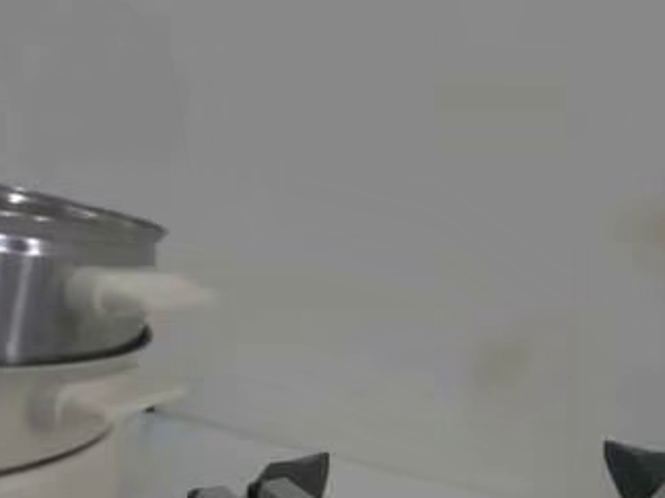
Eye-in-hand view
I want to know how far the spot at pixel column 528, row 134 is from the spot at pixel column 575, row 7. (in centimetres) Leave out the unit.
14.0
Tell me the distance from the camera to the spot at pixel column 482, row 233. (in centimetres) Leave out the unit.
71.2
What distance separates the spot at pixel column 554, row 138 from the camera (centimetres)? Leave out the unit.
69.9
is the camera less than 32 cm away from the spot at pixel column 575, row 7
Yes or no?
no
Judge whether the spot at pixel column 528, row 134 lies more than 120 cm away from the camera. Yes or no?
no
